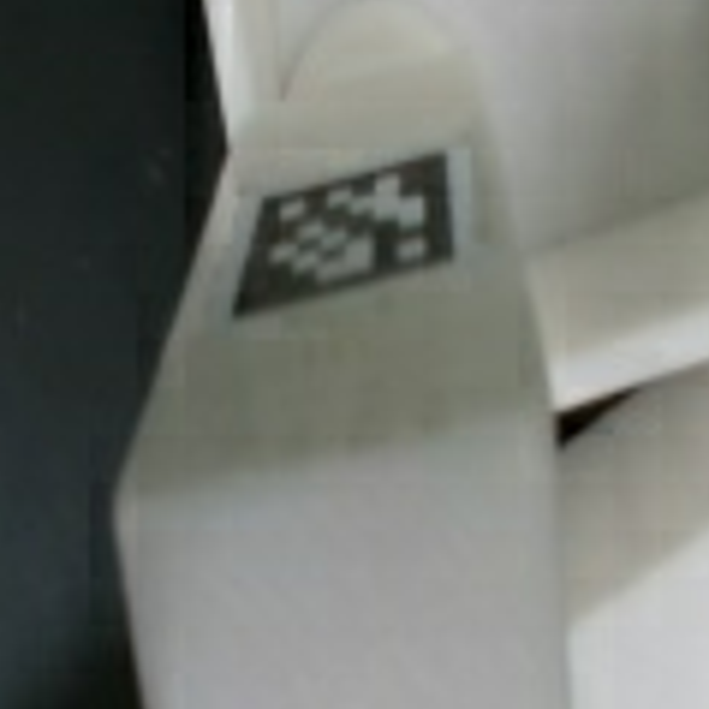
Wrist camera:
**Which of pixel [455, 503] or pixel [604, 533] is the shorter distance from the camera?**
pixel [455, 503]

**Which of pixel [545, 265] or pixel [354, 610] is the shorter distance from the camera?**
pixel [354, 610]

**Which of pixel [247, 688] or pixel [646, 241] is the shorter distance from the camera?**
pixel [247, 688]

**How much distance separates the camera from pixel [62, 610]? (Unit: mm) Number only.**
169

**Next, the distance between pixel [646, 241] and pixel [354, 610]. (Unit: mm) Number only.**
92

